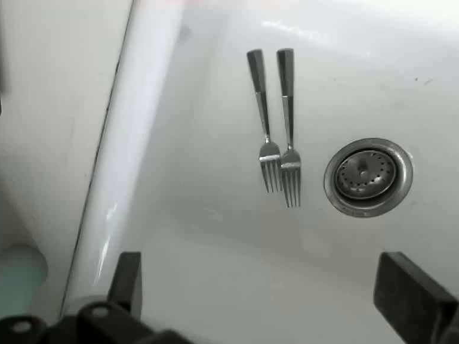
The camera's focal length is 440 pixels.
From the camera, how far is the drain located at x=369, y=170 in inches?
roughly 23.7 in
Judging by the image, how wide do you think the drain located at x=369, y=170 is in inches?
roughly 4.5 in
